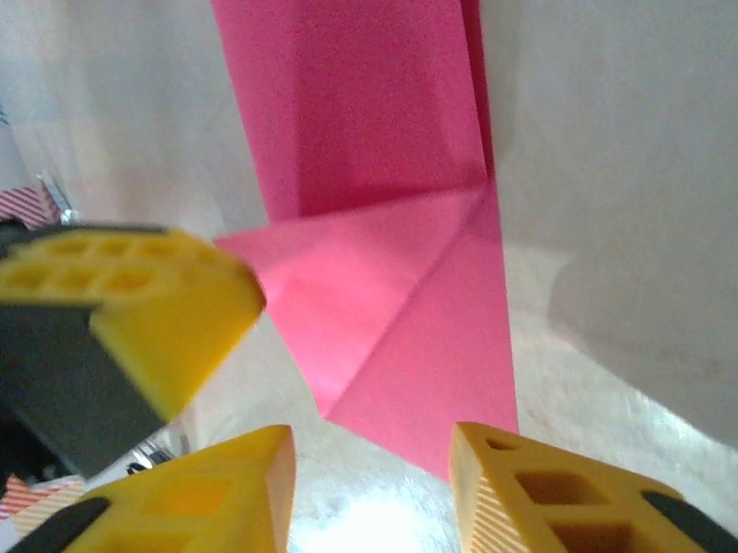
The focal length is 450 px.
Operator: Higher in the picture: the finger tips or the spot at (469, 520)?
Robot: the finger tips
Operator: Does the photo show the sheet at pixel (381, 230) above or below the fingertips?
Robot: above
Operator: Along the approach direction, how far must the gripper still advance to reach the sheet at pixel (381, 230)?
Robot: 2.3 inches
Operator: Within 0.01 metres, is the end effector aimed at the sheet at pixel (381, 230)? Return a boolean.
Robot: false
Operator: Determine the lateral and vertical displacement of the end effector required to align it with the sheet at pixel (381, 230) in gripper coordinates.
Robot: 0.1 inches right / 1.0 inches up
